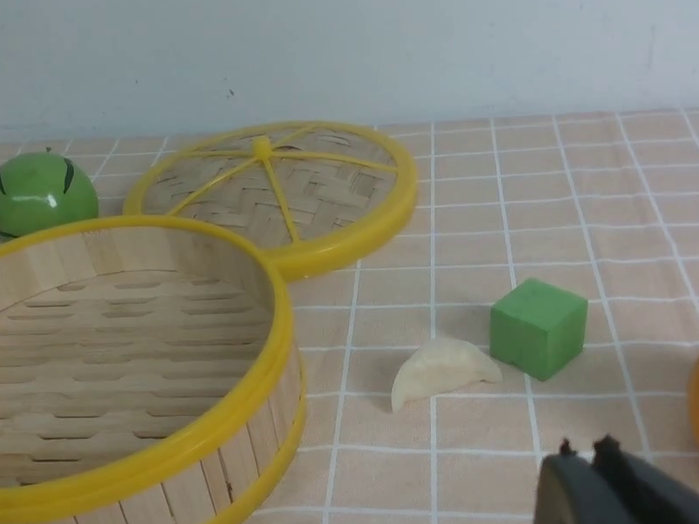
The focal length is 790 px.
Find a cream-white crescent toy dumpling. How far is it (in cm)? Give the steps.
Position in the image: (446, 365)
Edges: (394, 381), (486, 354)
Apparent size = √((486 - 394)² + (381 - 354)²) = 96 px
True size ≈ 5.0 cm
Depth = focal length · true size / apparent size = 790 · 5.0 / 96 = 41.1 cm
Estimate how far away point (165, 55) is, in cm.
69.7
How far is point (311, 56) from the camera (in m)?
0.674
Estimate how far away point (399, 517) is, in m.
0.360
